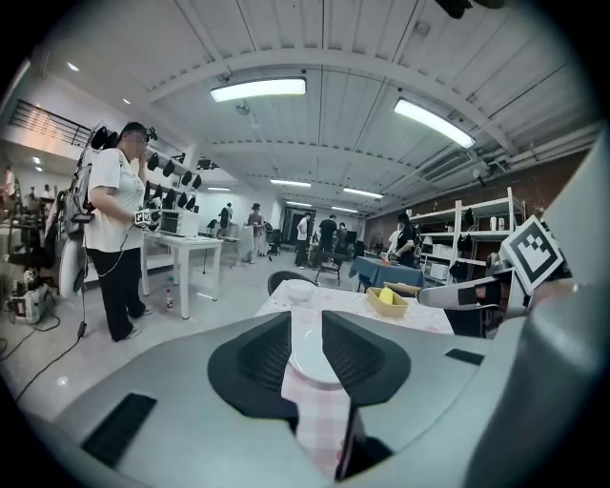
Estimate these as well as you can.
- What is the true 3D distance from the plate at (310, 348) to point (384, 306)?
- 31 centimeters or so.
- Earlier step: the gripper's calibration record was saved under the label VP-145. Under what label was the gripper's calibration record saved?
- It was saved under the label VP-145.
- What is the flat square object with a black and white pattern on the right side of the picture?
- a fiducial marker
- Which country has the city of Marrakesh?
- Marrakesh is in Morocco.
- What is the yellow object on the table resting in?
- a basket
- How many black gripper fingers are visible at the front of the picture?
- There are two black gripper fingers.
